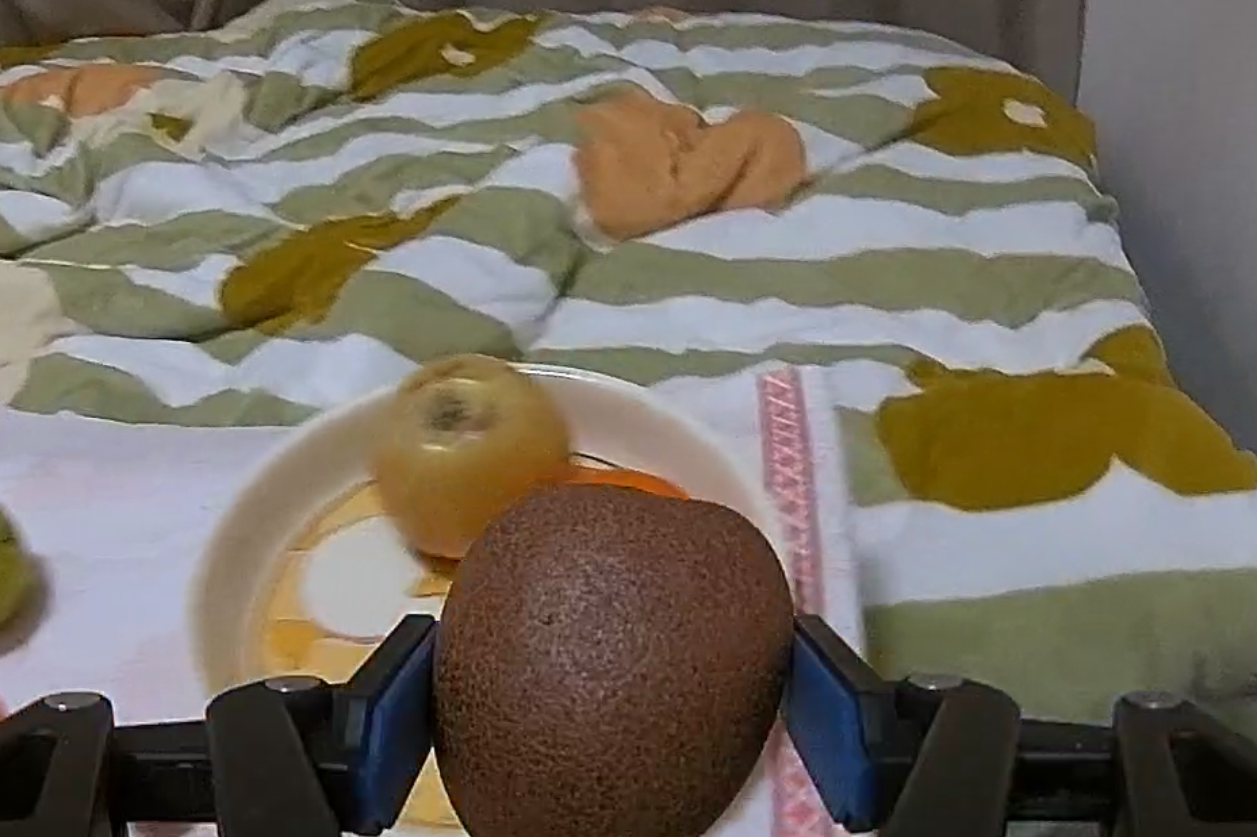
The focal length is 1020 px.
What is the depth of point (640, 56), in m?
1.121
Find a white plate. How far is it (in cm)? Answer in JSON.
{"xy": [248, 540], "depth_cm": 34.5}
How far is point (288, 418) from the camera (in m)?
0.647
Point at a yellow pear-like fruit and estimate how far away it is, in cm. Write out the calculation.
Position in the image: (467, 452)
Endpoints: (380, 508), (549, 396)
Span in pixels = √((549 − 380)² + (508 − 396)²) = 203 px
True span ≈ 6.9 cm
Depth = focal length × true span ÷ span in pixels = 1020 × 6.9 ÷ 203 = 34.7 cm
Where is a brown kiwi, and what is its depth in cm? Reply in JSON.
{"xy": [613, 682], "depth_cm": 11.6}
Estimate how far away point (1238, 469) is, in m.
0.472
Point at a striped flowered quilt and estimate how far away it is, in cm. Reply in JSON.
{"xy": [458, 202], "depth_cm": 89.0}
